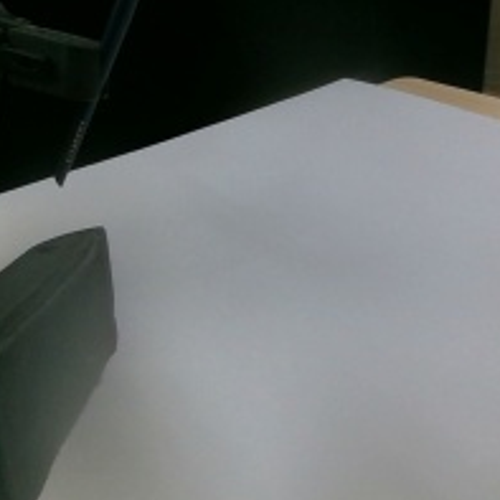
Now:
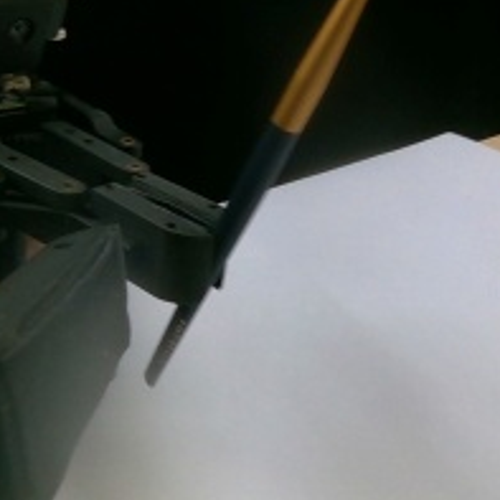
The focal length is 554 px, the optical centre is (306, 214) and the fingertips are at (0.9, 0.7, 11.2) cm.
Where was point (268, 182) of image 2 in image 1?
[130, 16]
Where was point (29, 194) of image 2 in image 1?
out of view
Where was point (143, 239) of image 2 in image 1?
[50, 55]
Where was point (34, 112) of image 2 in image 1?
out of view
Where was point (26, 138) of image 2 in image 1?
out of view
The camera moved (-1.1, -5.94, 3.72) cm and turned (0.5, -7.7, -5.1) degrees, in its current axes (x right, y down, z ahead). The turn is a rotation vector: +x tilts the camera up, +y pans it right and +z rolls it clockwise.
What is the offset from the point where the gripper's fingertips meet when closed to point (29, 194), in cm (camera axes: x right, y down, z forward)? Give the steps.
Same point in image 1: out of view, so can't triangulate
Estimated depth ≈ 15.7 cm
Right of the camera = (x - centre x) × depth / focal length = (29 - 306) × 15.7 / 554 = -7.8 cm
Down from the camera = (y - centre y) × depth / focal length = (194 - 214) × 15.7 / 554 = -0.6 cm
Offset = (right, down, depth) - fingertips = (-7.8, -0.6, 15.7) - (0.9, 0.7, 11.2) = (-8.7, -1.3, 4.5) cm
If I closed now, would that point be between the fingertips? no
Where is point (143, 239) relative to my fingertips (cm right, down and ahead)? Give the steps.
Same point in image 1: (50, 55)
Lens distortion: small
Corrected for the turn = (50, 55) rotated by (-0.5, 7.7, 5.1) degrees = (150, 50)
Shift in y = 50 - 239 = -189 px
Pixels from centre = 50 - 214 = -164 px
Depth = (focal length × move down - pixels from centre × move ahead) / shift = (554 × (-5.94) - (-164) × 3.72) / (-189) = (-3290.76 - (-610.08)) / (-189) = -2680.68 / (-189) = 14.2 cm
Right of the camera = (x - centre x) × depth / focal length = (143 - 306) × 14.2 / 554 = -4.2 cm
Down from the camera = (y - centre y) × depth / focal length = (239 - 214) × 14.2 / 554 = 0.6 cm
Offset = (right, down, depth) - fingertips = (-4.2, 0.6, 14.2) - (0.9, 0.7, 11.2) = (-5.1, -0.1, 3.0) cm
If I closed now, would that point be between the fingertips? no
